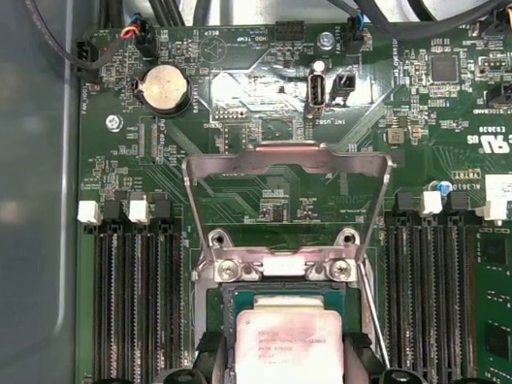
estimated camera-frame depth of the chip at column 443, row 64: 16.9 centimetres
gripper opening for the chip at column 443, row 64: 1.2 centimetres
